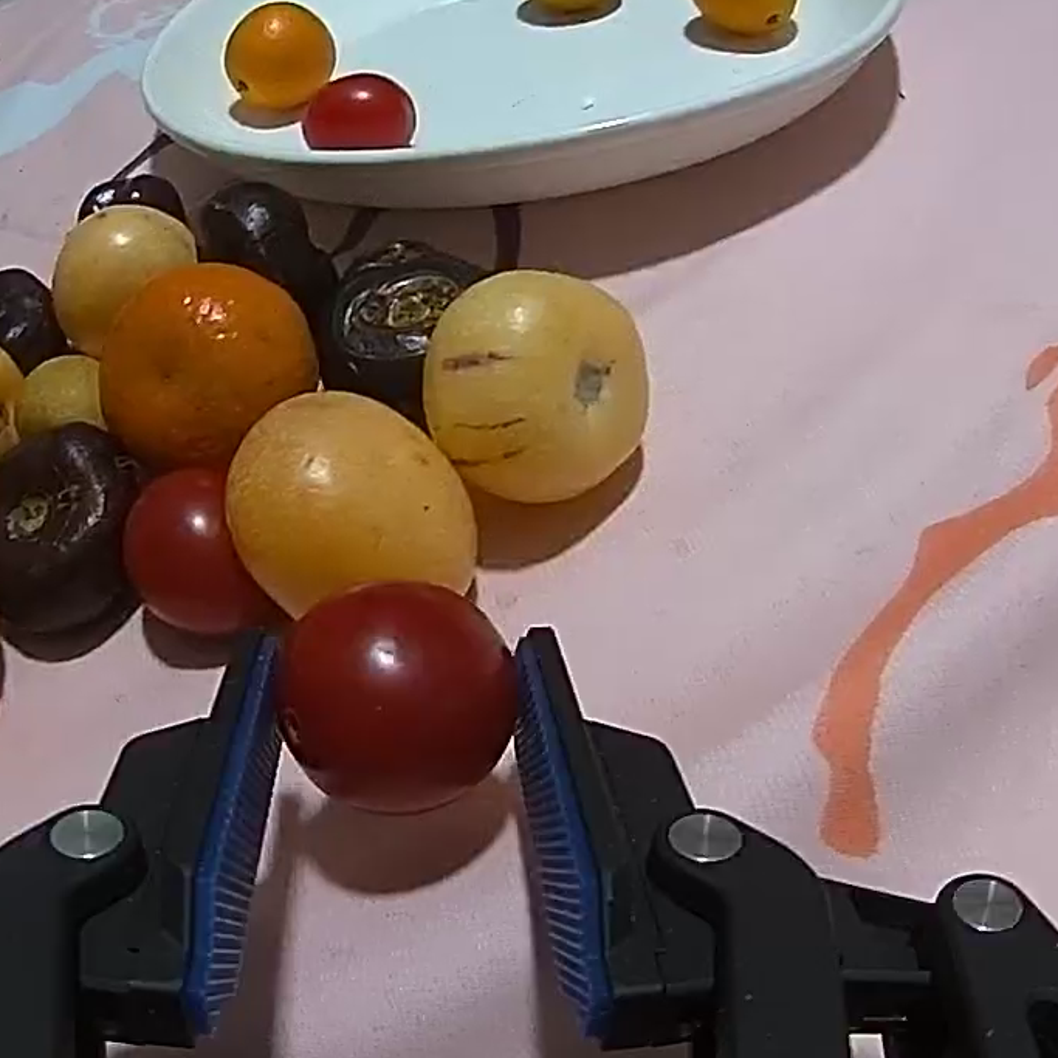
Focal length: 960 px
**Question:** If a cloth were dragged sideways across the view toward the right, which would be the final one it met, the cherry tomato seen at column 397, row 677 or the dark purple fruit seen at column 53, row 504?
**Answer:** The cherry tomato

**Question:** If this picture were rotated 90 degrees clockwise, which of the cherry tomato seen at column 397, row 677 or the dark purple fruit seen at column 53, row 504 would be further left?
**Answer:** The cherry tomato

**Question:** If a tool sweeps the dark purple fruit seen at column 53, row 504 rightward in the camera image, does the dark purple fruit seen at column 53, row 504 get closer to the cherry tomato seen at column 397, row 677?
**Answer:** Yes

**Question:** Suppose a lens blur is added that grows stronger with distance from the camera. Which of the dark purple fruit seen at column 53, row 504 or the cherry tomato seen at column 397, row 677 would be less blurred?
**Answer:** The cherry tomato

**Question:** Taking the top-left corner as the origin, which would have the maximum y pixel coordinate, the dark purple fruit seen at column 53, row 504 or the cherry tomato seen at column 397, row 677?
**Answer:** The cherry tomato

